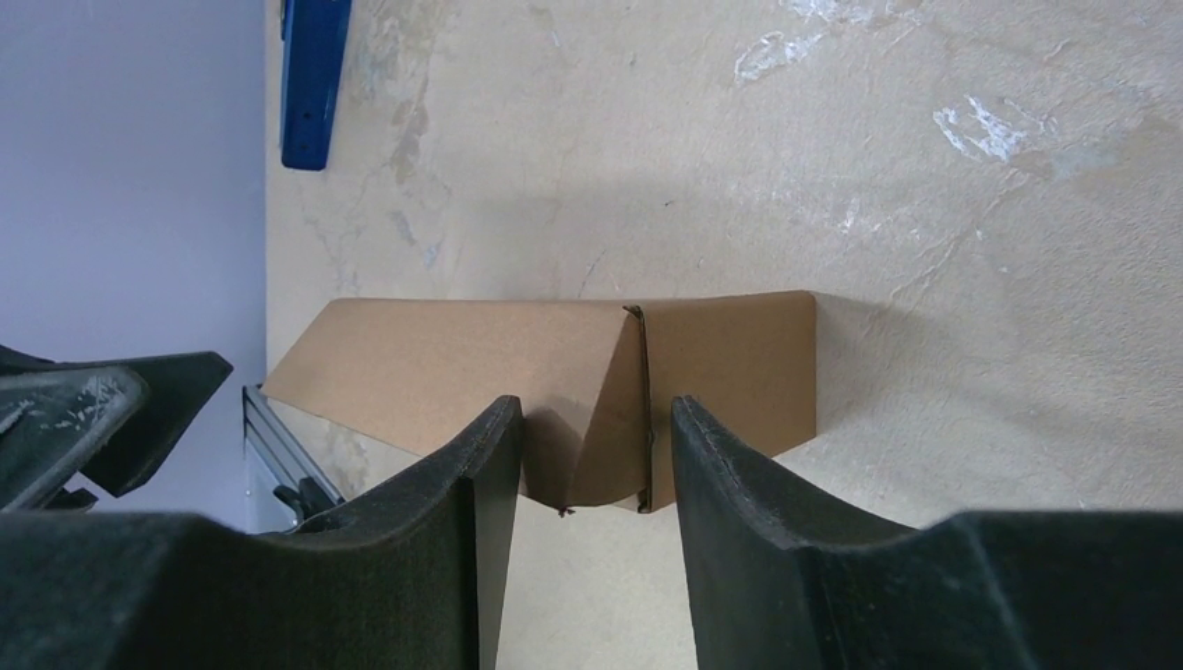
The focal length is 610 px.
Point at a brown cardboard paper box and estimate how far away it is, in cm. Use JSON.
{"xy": [396, 366], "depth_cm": 20.1}
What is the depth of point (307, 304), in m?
0.55
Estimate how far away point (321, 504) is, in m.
0.55
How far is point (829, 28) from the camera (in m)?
0.20
